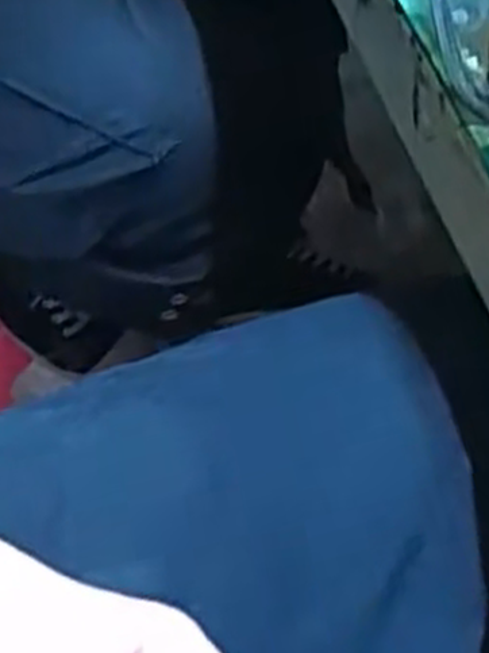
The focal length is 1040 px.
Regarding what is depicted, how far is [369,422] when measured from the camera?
13.38 inches

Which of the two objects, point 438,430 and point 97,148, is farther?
point 97,148

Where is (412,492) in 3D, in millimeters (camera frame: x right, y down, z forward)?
(50, 49, 328)

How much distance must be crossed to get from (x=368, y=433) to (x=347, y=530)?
1.21 inches

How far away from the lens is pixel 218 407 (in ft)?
1.148

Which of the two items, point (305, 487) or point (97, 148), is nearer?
point (305, 487)

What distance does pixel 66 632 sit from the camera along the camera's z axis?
172mm

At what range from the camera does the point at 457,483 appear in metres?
0.329

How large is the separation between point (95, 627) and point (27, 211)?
1.388 feet

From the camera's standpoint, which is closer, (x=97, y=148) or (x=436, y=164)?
(x=436, y=164)

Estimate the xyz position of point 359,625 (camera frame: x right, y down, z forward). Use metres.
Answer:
(0.033, 0.084, 0.319)

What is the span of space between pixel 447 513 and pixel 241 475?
63 millimetres

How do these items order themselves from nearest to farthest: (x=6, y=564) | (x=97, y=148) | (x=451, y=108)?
(x=6, y=564)
(x=451, y=108)
(x=97, y=148)

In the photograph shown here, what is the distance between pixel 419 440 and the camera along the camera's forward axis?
336 millimetres

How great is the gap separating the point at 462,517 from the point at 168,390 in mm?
101

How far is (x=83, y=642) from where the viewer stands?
17.2cm

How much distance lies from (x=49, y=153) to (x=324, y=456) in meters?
0.276

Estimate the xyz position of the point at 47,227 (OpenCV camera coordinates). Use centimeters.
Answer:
(-11.0, -5.5, 57.8)

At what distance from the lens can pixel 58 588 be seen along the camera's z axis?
17.5 centimetres

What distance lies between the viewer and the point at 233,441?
34.2 cm

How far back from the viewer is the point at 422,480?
329 millimetres

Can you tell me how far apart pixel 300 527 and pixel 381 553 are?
0.081ft

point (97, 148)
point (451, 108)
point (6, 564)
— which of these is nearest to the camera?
point (6, 564)
